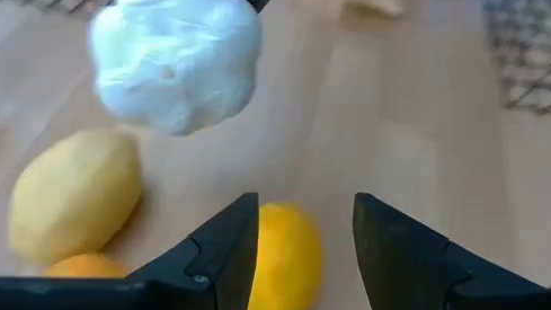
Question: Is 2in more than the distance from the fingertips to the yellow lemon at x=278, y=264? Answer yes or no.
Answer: no

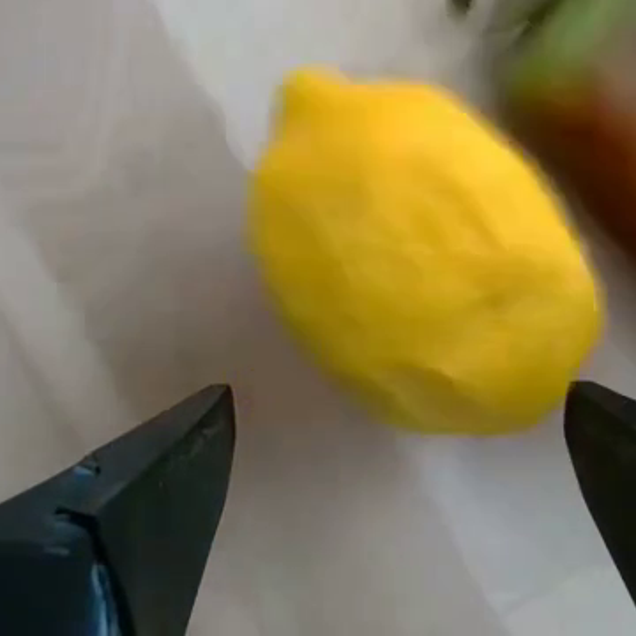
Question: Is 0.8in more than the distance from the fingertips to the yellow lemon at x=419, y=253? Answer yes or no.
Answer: no

